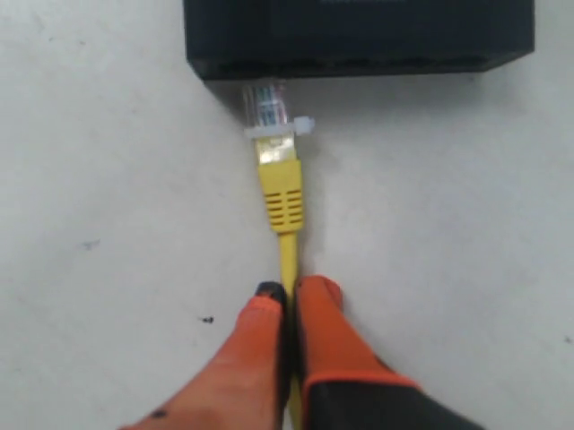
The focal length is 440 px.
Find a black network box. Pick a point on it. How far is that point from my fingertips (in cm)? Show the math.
Where the fingertips would meet: at (291, 320), depth ≈ 12.0 cm
Black network box: at (239, 39), depth ≈ 10.2 cm
Forward = object depth − fingertip depth = 10.2 − 12.0 = -1.8 cm
Right of the fingertips ≈ -1.2 cm
Down from the fingertips ≈ -7.0 cm
Total distance = √(forward² + right² + down²) = √((-1.8)² + (-1.2)² + (-7.0)²) = 7.3 cm
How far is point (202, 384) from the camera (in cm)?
7.2
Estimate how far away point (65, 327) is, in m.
0.126
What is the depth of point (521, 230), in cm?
13.3
